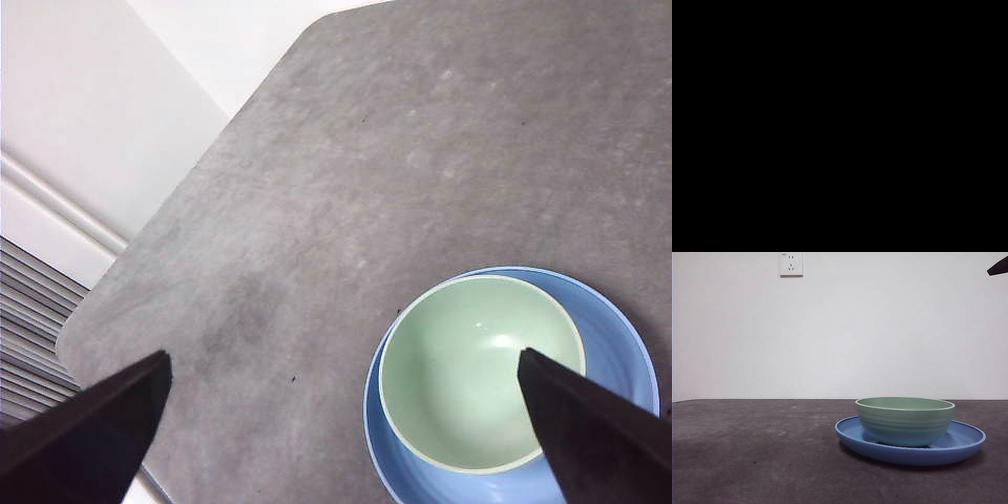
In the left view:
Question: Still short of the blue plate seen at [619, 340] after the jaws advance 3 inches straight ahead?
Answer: Yes

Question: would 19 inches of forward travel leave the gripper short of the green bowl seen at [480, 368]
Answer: No

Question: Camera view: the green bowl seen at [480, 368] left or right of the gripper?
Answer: Easy: right.

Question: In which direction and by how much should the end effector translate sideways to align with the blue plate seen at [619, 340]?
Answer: For the blue plate seen at [619, 340]: 7 inches right.

